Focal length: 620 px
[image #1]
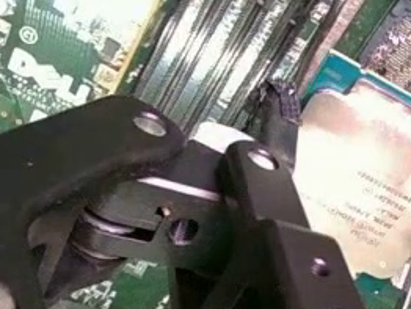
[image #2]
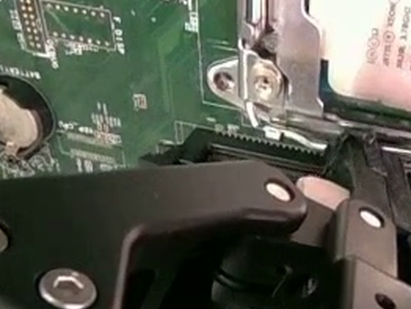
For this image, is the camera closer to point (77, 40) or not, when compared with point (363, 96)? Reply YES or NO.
NO
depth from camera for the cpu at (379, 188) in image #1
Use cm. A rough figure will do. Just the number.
15
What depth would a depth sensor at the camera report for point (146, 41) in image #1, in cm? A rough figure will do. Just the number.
19
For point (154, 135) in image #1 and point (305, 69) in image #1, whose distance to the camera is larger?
point (305, 69) in image #1
